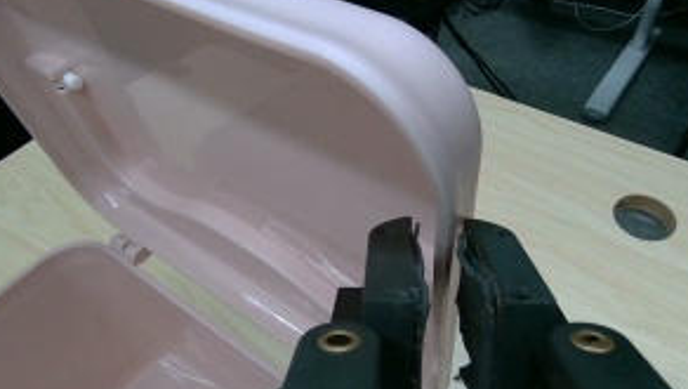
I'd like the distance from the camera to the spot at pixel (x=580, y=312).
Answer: It's roughly 0.349 metres from the lens.
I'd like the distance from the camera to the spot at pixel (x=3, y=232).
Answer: It's roughly 0.472 metres from the lens.
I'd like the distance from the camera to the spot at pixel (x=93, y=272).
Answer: It's roughly 0.288 metres from the lens.
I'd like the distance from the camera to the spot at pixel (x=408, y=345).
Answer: It's roughly 0.075 metres from the lens.
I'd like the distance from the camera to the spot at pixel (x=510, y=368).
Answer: It's roughly 0.073 metres from the lens.
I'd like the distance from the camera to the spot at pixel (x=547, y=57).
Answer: It's roughly 1.582 metres from the lens.
